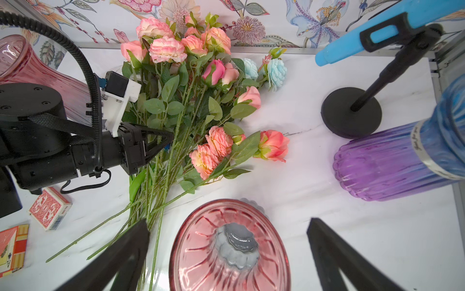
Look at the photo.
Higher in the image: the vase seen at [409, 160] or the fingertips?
The vase seen at [409, 160]
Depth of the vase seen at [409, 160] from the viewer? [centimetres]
About 18.9 centimeters
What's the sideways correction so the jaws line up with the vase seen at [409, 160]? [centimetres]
Right by 21.1 centimeters
